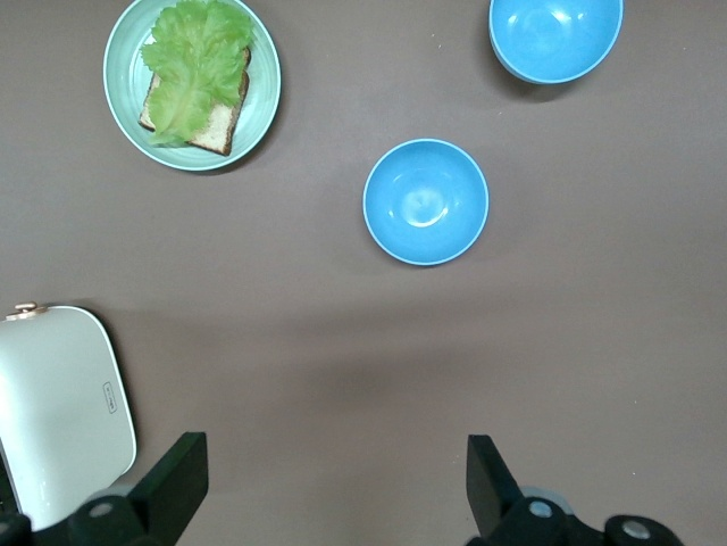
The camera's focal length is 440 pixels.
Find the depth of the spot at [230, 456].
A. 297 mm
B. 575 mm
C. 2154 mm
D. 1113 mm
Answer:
B.
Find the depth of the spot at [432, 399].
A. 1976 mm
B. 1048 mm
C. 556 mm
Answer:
C.
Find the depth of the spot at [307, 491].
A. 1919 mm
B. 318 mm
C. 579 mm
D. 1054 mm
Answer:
C.
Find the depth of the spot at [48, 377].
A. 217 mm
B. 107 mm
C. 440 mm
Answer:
C.
